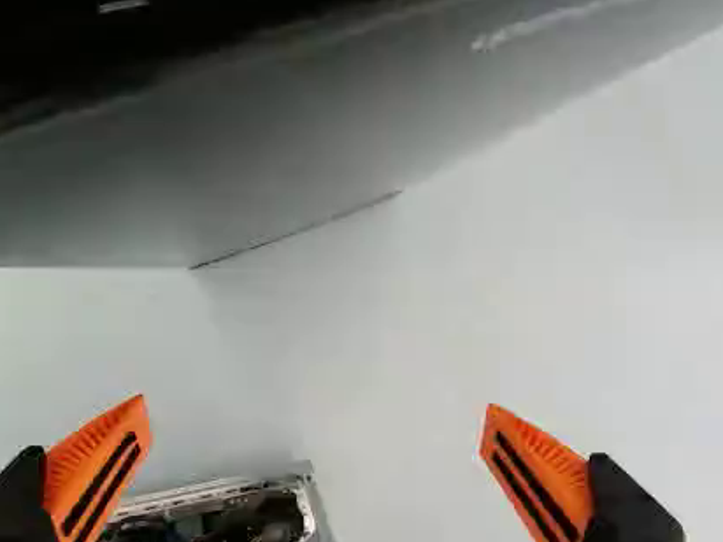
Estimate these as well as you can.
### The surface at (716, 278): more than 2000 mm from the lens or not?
No

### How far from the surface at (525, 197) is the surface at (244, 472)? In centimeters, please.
Approx. 85.6 cm

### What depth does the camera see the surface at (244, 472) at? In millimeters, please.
Approx. 804 mm

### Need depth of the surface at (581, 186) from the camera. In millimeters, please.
Approx. 1038 mm

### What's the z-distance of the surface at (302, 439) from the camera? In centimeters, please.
Approx. 84.2 cm

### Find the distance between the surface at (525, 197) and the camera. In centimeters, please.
Approx. 100.2 cm

